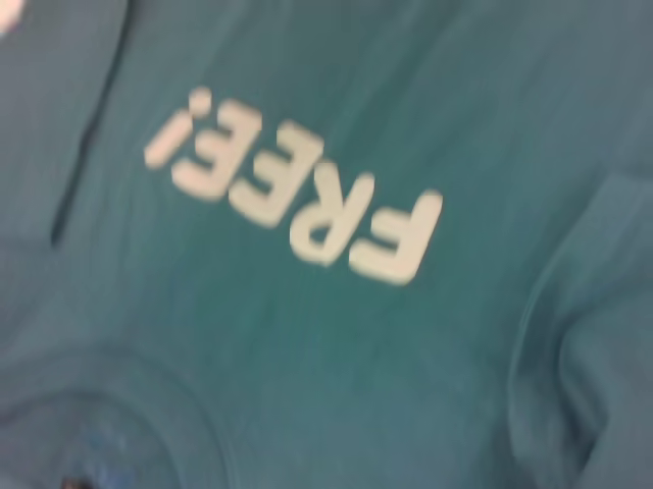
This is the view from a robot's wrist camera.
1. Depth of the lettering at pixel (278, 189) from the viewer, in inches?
About 12.9 inches from the camera.
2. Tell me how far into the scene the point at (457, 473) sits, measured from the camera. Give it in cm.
About 25.4 centimetres from the camera.
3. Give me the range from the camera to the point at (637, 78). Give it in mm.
Close to 299 millimetres.
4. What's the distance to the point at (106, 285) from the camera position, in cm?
33.2 centimetres or so.
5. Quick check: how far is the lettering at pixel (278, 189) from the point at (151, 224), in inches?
Just about 2.9 inches.
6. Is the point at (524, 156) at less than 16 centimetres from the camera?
nope
